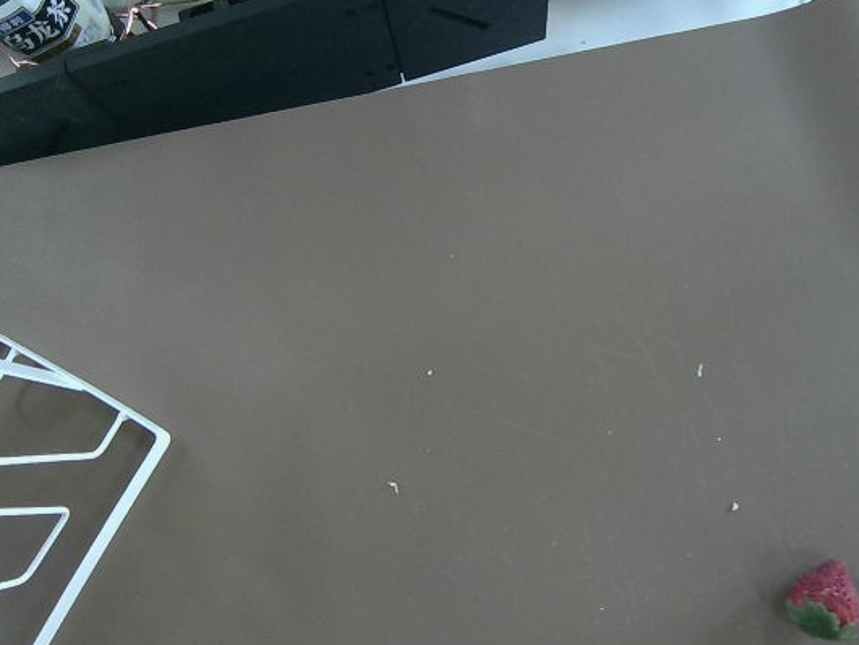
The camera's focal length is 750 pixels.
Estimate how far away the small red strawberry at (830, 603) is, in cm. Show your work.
Real span ~ 3.2 cm
Endpoints: (794, 623), (856, 591)
Span in the image = sqrt((856 - 794)**2 + (623 - 591)**2) = 70 px
Depth = focal length * real span / span in the image = 750 * 3.2 / 70 = 34.3 cm
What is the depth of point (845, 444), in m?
0.39
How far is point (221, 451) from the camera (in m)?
0.41
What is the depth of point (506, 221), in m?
0.43
